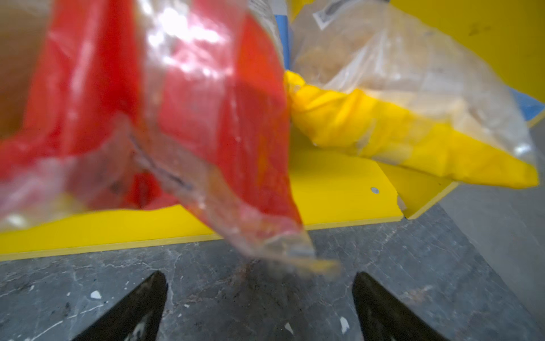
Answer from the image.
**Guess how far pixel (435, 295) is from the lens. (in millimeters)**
Maybe 182 mm.

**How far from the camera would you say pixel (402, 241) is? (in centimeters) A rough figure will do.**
It's 21 cm away.

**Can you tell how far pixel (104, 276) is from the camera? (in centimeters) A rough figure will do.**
I'd estimate 17 cm.

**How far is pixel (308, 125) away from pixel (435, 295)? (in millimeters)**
~228 mm

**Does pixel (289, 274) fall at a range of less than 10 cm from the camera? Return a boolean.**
False

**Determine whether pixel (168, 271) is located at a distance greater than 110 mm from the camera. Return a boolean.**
True

